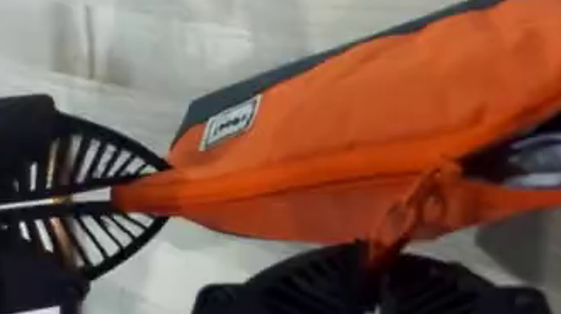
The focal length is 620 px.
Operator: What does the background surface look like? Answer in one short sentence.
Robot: It is a pale, whitish-grey surface with some faint marks.
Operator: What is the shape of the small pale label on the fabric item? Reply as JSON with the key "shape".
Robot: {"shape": "rectangular"}
Operator: Does the spot at pixel <179, 153> lie farther from the camera than the spot at pixel <497, 29>?
Robot: Yes
Operator: Which is closer to where the photo was taken from, the bag located at <376, 100> or the spot at pixel <267, 68>? Use a full sentence.
Robot: Of the two, the bag located at <376, 100> and the spot at pixel <267, 68>, the one nearest the camera is the bag located at <376, 100>.
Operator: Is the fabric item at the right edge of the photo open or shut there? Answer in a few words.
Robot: Partly open
